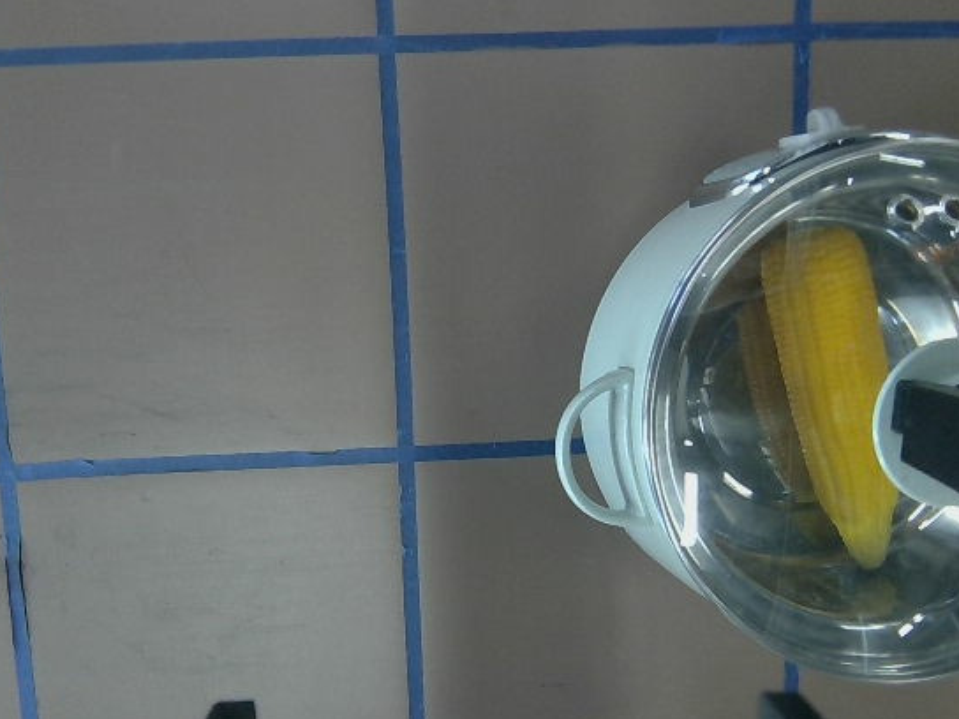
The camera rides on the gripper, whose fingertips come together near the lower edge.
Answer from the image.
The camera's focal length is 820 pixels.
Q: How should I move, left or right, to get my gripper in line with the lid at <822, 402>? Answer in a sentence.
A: The lid at <822, 402> is positioned to the gripper's right.
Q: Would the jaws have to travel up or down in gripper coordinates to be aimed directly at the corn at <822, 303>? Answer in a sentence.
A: In gripper coordinates, pointing straight at the corn at <822, 303> requires the gripper to move up.
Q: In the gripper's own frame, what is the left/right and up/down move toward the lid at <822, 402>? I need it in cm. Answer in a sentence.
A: The in-plane displacement from the gripper axis to the lid at <822, 402> amounts to 18.1 centimetres to the right and 4.1 centimetres up.
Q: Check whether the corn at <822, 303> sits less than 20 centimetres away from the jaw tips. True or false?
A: False
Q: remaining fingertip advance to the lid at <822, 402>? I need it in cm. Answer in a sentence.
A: The lid at <822, 402> lies ahead of the gripper tips, along the gripper axis, by 25.4 centimetres.
